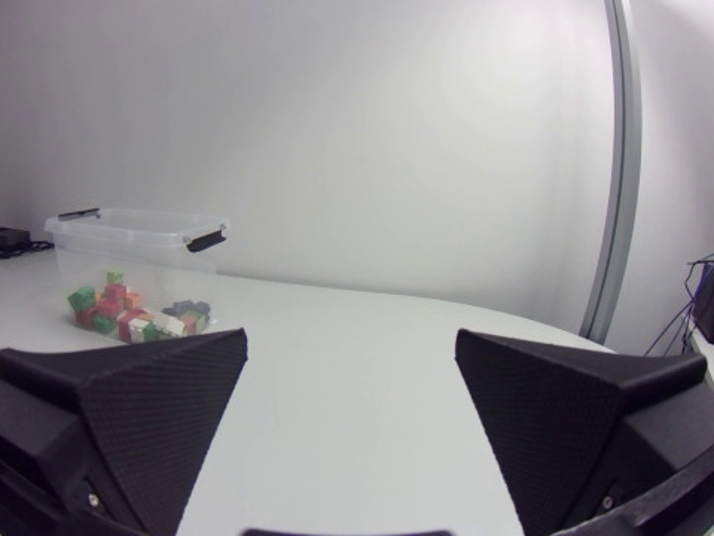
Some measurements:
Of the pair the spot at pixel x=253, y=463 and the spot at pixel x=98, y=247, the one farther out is the spot at pixel x=98, y=247.
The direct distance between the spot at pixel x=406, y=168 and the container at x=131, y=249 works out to 0.601 metres.
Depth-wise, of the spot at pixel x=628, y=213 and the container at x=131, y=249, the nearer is the container at x=131, y=249.
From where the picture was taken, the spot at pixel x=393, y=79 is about 0.702 metres away.
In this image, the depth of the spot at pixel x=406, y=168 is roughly 0.757 metres.
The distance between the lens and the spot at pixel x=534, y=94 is 0.702 metres.
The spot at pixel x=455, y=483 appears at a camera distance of 0.265 metres.
